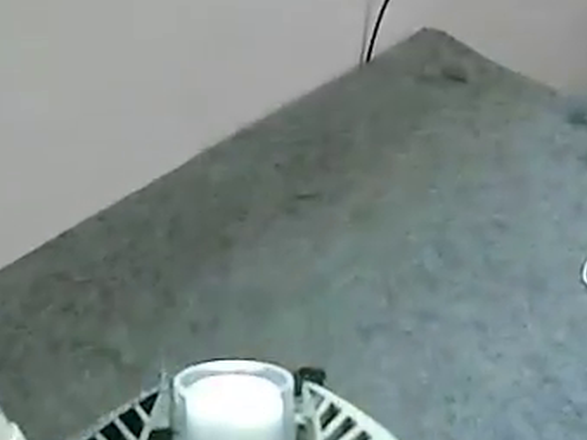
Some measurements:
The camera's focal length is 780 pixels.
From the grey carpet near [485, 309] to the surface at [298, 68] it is 26.4 cm.
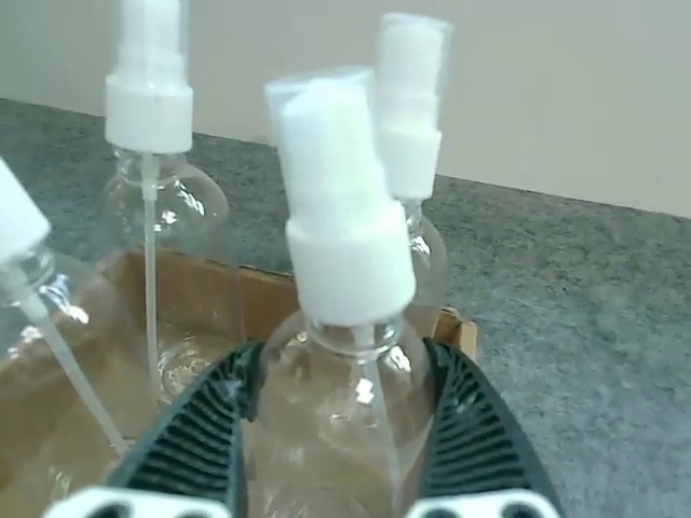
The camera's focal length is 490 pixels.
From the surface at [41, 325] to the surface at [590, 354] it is 22.2 cm.
